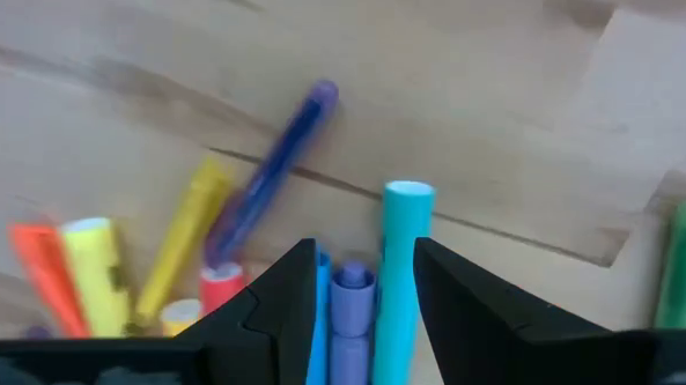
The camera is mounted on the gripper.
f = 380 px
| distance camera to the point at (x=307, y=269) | 8.6 cm |
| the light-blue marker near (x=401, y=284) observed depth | 14.4 cm |
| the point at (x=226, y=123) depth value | 14.5 cm |
